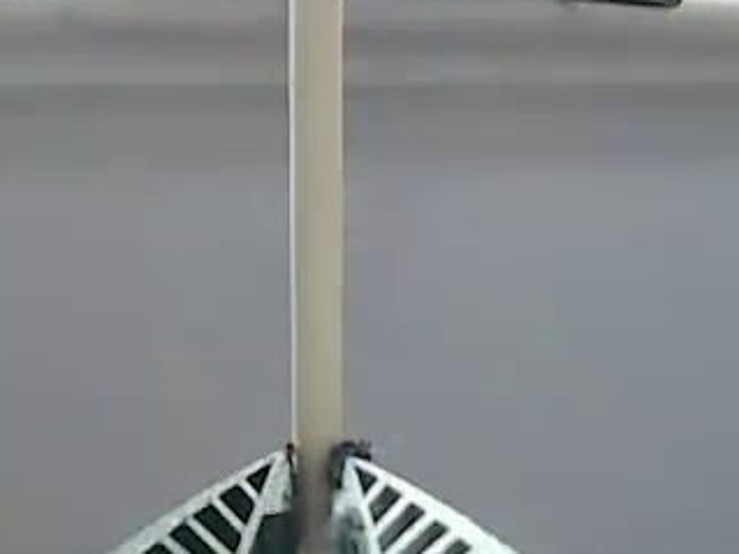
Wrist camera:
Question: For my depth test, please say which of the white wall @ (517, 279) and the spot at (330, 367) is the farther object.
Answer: white wall @ (517, 279)

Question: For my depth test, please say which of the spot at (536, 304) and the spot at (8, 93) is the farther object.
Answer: spot at (536, 304)

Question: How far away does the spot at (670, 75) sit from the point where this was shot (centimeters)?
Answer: 36.7

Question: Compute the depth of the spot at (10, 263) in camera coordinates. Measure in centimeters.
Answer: 35.5

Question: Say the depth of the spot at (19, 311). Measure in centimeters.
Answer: 36.2

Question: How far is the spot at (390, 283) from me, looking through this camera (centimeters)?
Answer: 39.5

